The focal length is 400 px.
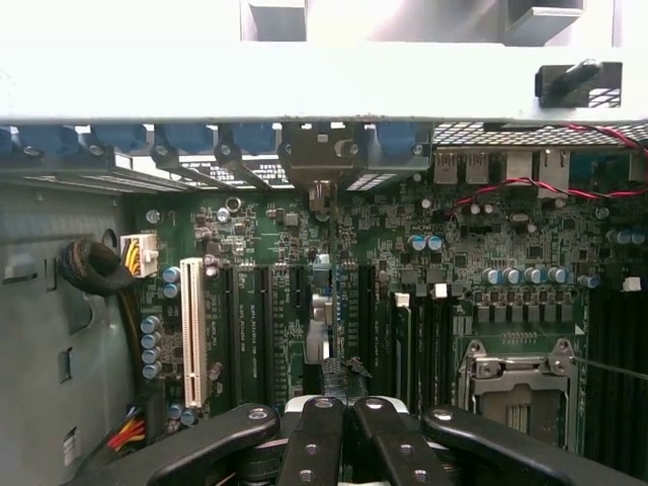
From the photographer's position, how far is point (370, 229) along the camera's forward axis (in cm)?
23.9

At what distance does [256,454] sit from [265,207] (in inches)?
6.37

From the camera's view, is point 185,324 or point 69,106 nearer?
point 69,106

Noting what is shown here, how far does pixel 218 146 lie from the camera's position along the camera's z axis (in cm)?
12.5

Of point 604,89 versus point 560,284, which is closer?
point 604,89

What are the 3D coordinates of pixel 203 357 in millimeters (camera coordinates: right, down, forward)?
(-71, 65, 235)

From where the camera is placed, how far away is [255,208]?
23.6cm

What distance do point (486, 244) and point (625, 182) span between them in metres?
0.094

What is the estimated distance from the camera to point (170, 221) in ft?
0.772

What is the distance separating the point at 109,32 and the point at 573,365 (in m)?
0.353

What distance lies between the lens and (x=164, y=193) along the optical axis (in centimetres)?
23.3

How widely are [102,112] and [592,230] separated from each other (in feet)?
0.871

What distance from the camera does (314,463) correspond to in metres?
0.079

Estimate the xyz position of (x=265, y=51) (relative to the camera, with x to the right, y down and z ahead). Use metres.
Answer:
(-0.012, -0.042, 0.084)

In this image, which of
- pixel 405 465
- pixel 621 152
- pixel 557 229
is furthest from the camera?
pixel 557 229

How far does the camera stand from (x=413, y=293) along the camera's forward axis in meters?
0.226

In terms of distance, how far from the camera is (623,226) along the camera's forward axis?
243 mm

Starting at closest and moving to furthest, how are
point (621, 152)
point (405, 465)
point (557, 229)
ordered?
1. point (405, 465)
2. point (621, 152)
3. point (557, 229)

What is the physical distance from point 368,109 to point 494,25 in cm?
22.0

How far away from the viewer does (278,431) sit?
9.9cm

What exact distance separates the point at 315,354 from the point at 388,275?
8.9cm

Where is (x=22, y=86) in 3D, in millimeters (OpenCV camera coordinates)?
(-63, -34, 83)

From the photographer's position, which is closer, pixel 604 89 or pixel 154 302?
pixel 604 89
